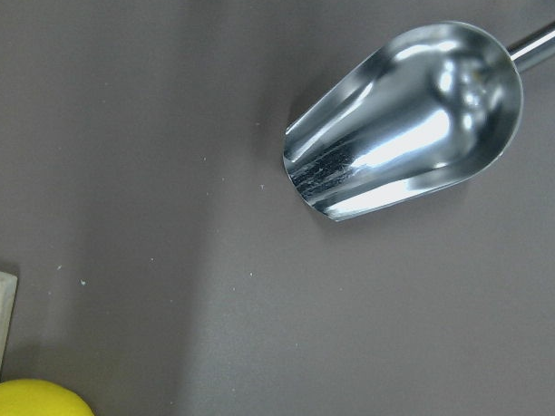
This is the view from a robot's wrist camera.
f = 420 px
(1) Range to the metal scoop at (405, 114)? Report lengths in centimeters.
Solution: 26.7 cm
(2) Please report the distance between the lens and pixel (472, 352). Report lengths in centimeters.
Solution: 30.5 cm
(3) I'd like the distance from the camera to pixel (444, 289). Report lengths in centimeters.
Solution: 30.0 cm
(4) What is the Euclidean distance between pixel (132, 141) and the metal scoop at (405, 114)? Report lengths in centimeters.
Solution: 18.3 cm
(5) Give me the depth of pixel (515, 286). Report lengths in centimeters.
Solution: 30.1 cm
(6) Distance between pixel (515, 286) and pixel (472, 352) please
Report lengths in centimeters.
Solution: 5.7 cm
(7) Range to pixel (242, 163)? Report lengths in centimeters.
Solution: 29.0 cm
